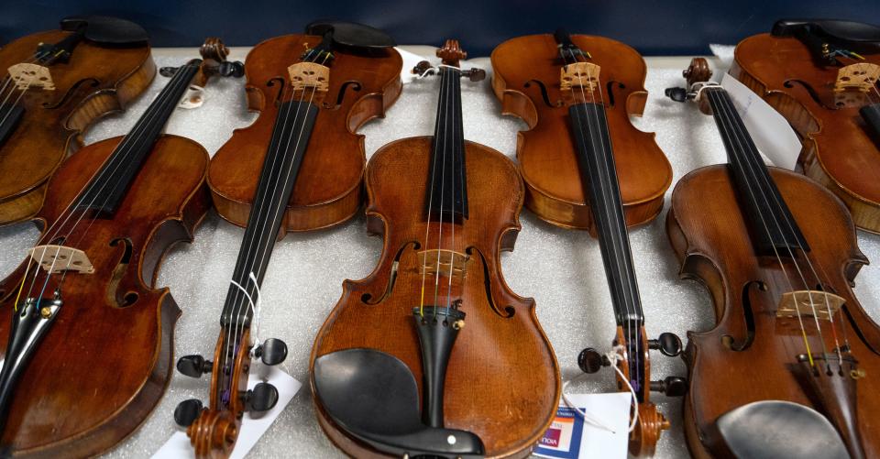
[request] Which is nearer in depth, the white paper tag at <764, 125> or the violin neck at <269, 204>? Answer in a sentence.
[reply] Of the white paper tag at <764, 125> and the violin neck at <269, 204>, the camera is closer to the violin neck.
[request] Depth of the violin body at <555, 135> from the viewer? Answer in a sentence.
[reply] The camera sees the violin body at <555, 135> at a depth of 81.1 cm.
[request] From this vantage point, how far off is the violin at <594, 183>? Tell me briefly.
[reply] The depth of the violin at <594, 183> is 74.1 cm.
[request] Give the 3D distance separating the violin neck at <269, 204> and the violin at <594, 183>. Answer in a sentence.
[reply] A string stretched from the violin neck at <269, 204> to the violin at <594, 183> would measure 29.8 cm.
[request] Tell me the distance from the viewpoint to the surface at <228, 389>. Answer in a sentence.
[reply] Seen from the camera, the surface at <228, 389> lies at a depth of 59.8 cm.
